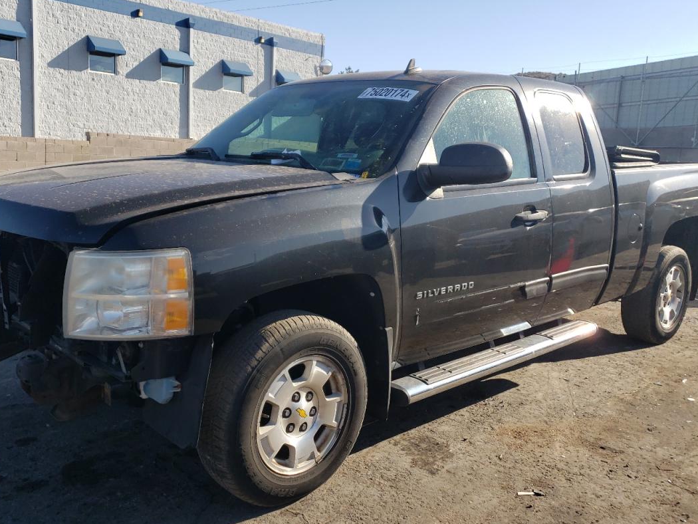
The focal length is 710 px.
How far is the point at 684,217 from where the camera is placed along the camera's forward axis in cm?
579

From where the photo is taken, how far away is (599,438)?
412 centimetres

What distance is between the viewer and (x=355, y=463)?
368 centimetres

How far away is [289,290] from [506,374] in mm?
2499

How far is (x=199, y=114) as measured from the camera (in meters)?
24.6

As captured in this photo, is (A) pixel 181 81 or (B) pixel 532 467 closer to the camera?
(B) pixel 532 467

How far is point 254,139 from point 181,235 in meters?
1.72

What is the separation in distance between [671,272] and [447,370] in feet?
9.94

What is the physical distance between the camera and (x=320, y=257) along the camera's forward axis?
10.3ft

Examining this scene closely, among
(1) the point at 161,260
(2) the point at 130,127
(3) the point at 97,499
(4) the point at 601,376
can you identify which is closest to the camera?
(1) the point at 161,260

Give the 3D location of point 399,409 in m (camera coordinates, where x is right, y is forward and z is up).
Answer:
(0.32, 4.48, -0.94)

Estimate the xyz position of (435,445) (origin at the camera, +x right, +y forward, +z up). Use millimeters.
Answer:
(480, 3933, -1026)

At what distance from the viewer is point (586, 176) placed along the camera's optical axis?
476cm

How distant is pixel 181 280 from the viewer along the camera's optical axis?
273 cm

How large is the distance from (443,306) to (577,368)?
2.16 meters

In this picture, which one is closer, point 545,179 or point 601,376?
point 545,179

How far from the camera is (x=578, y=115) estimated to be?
503 cm

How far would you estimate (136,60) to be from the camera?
22542mm

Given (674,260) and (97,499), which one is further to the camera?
(674,260)

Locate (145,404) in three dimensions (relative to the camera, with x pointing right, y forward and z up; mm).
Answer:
(-889, 3068, -622)

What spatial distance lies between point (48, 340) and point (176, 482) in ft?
3.01

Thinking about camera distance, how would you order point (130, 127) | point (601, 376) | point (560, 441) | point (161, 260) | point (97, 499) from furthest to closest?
1. point (130, 127)
2. point (601, 376)
3. point (560, 441)
4. point (97, 499)
5. point (161, 260)

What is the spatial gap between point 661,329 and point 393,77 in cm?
338
